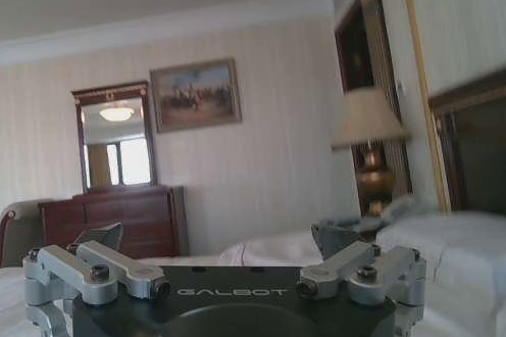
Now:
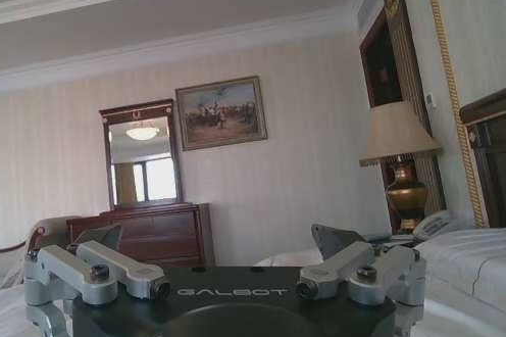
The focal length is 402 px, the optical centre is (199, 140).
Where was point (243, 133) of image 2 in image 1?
[218, 116]
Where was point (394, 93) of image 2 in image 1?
[366, 78]
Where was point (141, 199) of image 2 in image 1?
[115, 182]
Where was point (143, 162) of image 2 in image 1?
[117, 143]
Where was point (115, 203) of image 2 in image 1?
[88, 186]
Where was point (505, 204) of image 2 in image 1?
[467, 190]
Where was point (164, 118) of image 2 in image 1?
[138, 100]
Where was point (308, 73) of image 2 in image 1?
[283, 56]
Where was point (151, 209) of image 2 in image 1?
[125, 193]
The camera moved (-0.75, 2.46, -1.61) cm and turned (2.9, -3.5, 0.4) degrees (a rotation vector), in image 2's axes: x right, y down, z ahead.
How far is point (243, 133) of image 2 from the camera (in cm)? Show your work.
Match in image 1: (218, 116)
Lens distortion: small
Without the rotation = (218, 116) rotated by (-2.9, 3.5, -0.4) degrees = (243, 136)
Parallax in y = 136 - 133 = 3 px, too small to triangulate
Depth by eye ~ 354.7 cm
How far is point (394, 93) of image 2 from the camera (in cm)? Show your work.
Match in image 1: (366, 78)
Lens distortion: small
Without the rotation = (366, 78) rotated by (-2.9, 3.5, -0.4) degrees = (394, 96)
Parallax in y = 96 - 93 = 3 px, too small to triangulate
Depth by eye ~ 311.5 cm
